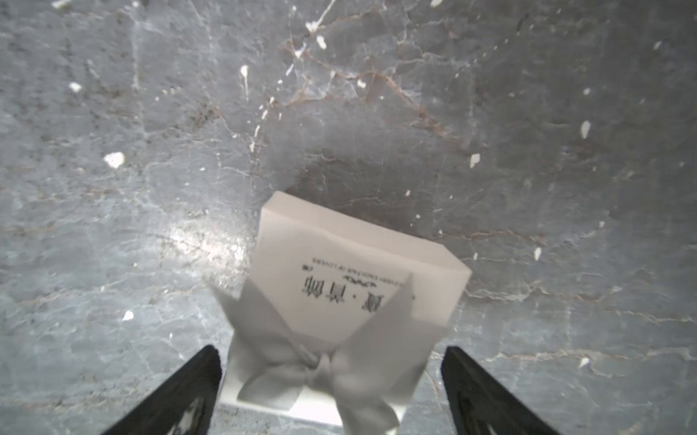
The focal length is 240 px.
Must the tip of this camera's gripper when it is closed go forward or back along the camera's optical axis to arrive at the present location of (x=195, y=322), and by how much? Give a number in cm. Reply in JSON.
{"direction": "forward", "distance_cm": 2.9}

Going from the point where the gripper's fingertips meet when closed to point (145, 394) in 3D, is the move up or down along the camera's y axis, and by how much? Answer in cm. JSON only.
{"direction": "down", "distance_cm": 3.9}

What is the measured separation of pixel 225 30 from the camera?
9.2 cm

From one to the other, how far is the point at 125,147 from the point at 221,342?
0.096 m

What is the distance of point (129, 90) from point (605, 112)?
0.200 m

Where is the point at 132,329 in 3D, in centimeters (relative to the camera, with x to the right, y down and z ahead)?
(-10.2, 5.2, 12.3)

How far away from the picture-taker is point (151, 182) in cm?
10.5

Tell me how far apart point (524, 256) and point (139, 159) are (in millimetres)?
184

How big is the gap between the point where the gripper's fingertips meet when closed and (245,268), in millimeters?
61

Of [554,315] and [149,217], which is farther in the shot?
[554,315]

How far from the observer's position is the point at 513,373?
5.64 inches

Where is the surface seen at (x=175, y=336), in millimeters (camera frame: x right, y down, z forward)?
(-82, 57, 125)

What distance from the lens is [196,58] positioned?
0.094 metres

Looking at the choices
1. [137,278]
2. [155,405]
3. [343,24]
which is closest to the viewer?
[155,405]

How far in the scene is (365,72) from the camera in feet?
0.322

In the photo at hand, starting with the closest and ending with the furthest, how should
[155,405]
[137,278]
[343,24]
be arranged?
[155,405]
[343,24]
[137,278]

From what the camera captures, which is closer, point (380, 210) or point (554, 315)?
point (380, 210)

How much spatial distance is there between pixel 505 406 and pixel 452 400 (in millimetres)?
30

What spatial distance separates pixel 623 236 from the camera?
0.123 meters

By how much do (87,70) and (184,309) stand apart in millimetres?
101

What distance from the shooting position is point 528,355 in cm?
14.1

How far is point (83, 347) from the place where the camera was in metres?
0.124

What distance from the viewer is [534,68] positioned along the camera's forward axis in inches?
3.97

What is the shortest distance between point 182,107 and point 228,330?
100mm

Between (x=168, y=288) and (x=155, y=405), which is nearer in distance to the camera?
(x=155, y=405)

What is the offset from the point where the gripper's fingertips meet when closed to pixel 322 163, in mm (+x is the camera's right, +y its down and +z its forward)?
(-11, -73, 12)

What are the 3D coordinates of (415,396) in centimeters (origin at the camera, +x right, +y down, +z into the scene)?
(4.7, 9.8, 14.4)
